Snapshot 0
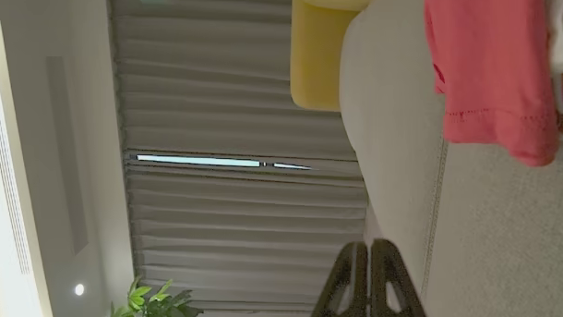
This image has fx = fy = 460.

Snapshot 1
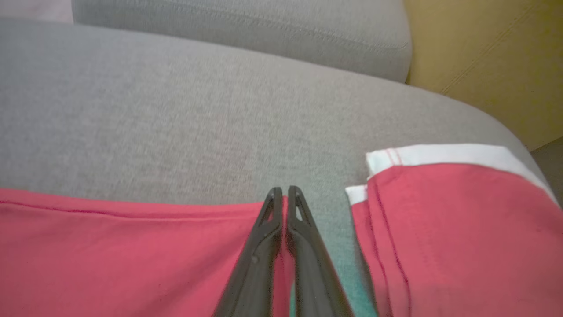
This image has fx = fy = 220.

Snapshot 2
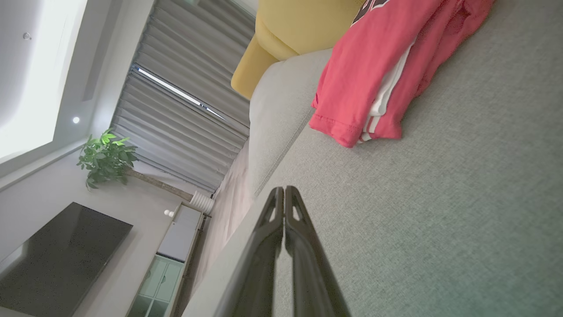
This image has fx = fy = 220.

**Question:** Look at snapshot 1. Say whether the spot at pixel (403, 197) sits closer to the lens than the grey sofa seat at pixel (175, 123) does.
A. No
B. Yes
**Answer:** B. Yes

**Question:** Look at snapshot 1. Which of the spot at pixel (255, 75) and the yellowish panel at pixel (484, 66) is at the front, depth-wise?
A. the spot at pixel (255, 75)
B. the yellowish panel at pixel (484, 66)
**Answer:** A. the spot at pixel (255, 75)

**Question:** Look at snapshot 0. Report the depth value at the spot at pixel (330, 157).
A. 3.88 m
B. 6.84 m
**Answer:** A. 3.88 m

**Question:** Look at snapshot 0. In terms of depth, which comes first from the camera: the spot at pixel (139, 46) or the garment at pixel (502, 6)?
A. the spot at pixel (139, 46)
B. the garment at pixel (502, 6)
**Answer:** B. the garment at pixel (502, 6)

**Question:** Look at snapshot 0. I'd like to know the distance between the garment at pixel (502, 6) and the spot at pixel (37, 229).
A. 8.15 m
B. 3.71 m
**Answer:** B. 3.71 m

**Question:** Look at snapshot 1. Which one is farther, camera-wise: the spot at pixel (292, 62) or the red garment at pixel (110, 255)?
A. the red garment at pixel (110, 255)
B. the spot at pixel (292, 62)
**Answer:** B. the spot at pixel (292, 62)

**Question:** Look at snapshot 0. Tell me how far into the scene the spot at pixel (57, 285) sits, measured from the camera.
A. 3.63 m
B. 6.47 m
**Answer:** A. 3.63 m

